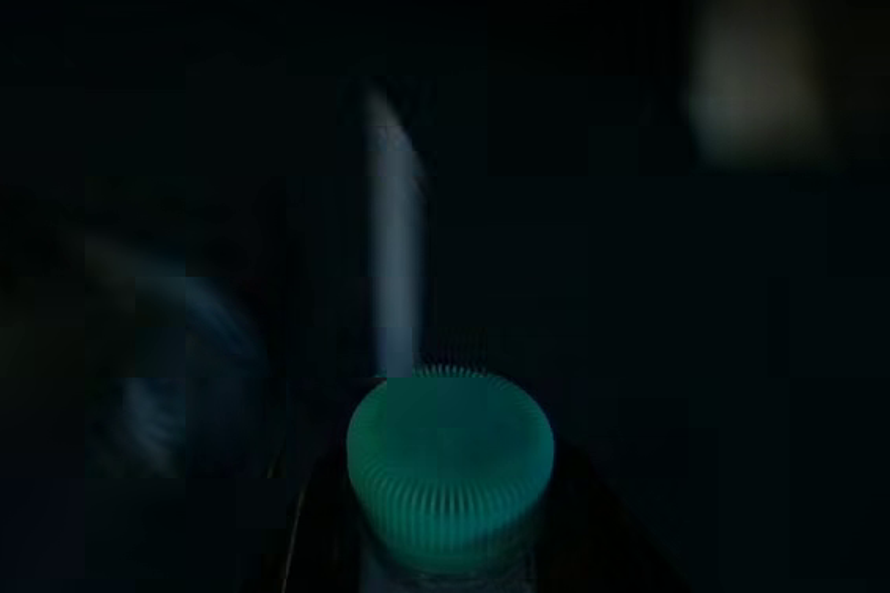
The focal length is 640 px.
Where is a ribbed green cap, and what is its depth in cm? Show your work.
Pixel: (452, 445)
Opposite edges: (349, 471), (551, 471)
Apparent size = 551 − 349 = 202 px
True size ≈ 2.4 cm
Depth = focal length × true size ÷ apparent size = 640 × 2.4 ÷ 202 = 7.6 cm
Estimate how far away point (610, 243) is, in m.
0.588
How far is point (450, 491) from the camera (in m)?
0.071
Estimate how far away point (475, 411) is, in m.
0.083
